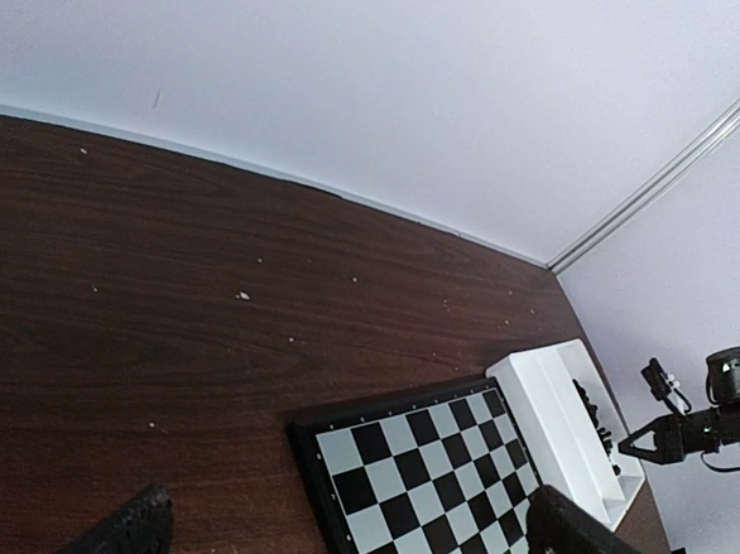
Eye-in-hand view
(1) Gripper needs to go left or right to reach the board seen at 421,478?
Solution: Right, that's it.
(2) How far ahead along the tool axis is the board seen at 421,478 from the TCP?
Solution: Close to 17.6 centimetres.
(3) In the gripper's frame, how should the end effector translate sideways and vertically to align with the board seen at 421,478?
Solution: Move 5.9 centimetres to the right and 19.0 centimetres down.
